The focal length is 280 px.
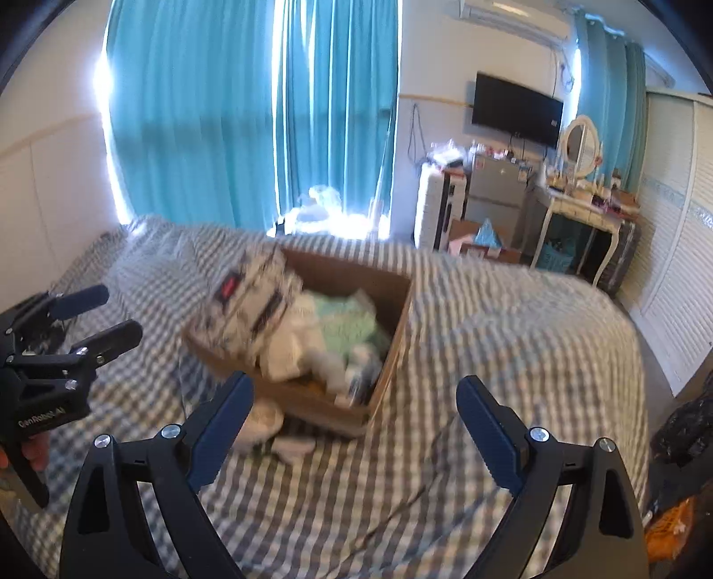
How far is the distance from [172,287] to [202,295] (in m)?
0.064

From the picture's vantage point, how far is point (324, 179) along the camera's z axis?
217.2 centimetres

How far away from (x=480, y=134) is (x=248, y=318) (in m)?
2.115

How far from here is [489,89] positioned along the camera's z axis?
134.2 centimetres

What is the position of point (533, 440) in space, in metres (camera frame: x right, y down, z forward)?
(0.055, 0.043, 0.063)

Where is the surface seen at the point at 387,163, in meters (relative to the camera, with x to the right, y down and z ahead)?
(0.255, -1.096, 2.013)

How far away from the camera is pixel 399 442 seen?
28.3cm

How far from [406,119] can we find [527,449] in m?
2.189

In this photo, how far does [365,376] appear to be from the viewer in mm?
280

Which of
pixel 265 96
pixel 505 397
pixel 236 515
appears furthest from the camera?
pixel 265 96

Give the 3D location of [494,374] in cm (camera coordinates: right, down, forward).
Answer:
(17.6, 9.5, 30.9)

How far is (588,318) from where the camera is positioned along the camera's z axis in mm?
313

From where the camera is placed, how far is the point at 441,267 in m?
0.539

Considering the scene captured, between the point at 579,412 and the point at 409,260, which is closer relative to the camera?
the point at 579,412

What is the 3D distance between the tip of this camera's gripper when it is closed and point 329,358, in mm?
157

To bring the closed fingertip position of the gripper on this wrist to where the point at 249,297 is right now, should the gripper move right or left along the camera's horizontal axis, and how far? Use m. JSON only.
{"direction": "left", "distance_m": 0.101}

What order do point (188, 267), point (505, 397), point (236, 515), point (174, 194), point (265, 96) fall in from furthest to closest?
1. point (265, 96)
2. point (174, 194)
3. point (188, 267)
4. point (505, 397)
5. point (236, 515)

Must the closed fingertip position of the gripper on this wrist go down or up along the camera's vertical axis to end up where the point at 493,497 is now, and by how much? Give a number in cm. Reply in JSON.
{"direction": "down", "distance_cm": 14.2}

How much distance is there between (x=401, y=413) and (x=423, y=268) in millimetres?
306

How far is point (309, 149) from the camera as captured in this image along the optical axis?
2027mm

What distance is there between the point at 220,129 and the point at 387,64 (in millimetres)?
1334

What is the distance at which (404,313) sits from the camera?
11.76 inches

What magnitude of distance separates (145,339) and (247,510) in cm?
29.8

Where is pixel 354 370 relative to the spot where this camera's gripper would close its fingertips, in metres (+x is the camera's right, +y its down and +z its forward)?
(-0.002, 0.038, 0.151)

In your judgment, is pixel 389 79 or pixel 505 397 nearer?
pixel 505 397

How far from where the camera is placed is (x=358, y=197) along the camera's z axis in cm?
222.7

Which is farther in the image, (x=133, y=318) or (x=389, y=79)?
(x=389, y=79)
